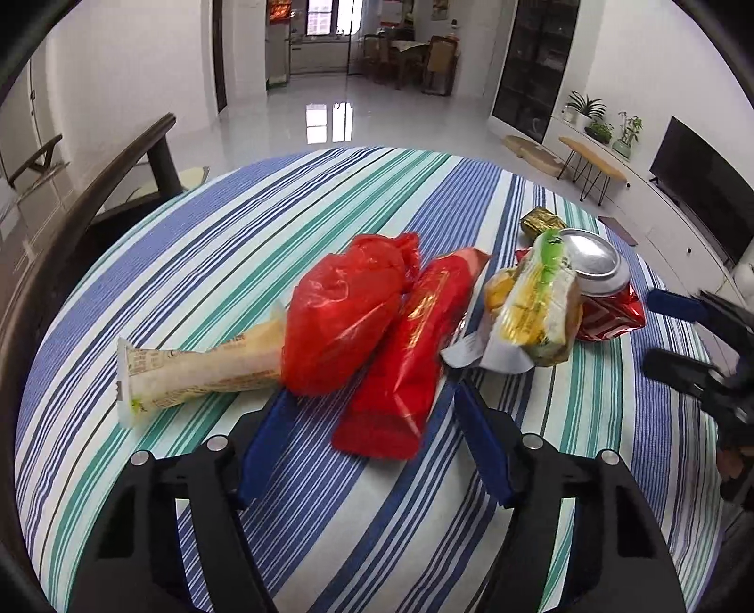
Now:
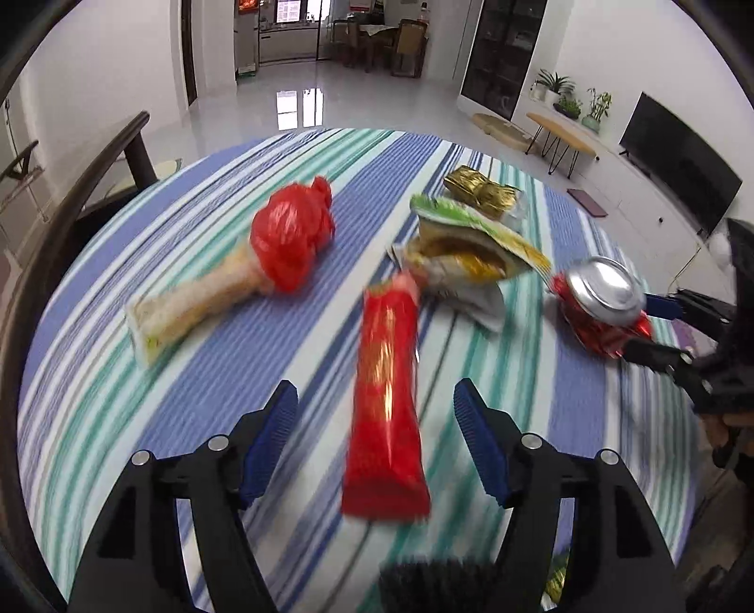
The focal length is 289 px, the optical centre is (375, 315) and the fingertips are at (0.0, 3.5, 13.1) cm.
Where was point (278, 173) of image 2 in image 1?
[326, 196]
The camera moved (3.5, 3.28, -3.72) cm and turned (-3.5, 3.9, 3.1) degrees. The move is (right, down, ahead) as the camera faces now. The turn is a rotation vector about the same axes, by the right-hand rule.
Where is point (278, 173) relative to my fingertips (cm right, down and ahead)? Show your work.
Same point in image 1: (326, 196)
Lens distortion: too large to triangulate
Estimated depth ≈ 24.9 cm
Right of the camera ≈ -9.6 cm
Down from the camera ≈ -14.0 cm
From the fingertips = (right, down, depth) - fingertips = (-9.6, -14.0, 24.9) - (0.0, 3.5, 13.1) = (-9.6, -17.5, 11.8) cm
Between the fingers? no
